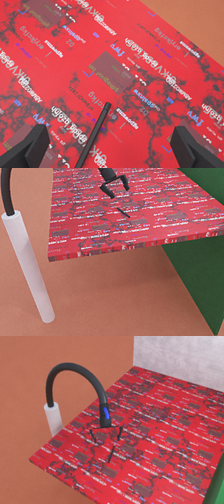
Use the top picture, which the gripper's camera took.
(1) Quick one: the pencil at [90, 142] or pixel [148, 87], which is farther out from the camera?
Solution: pixel [148, 87]
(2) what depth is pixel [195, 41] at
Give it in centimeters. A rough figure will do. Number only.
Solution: 126
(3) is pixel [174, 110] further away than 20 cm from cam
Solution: yep
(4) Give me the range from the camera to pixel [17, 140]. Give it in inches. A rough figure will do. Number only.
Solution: 9
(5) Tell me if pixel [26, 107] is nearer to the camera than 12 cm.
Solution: nope
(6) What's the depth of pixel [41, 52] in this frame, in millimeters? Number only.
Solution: 261
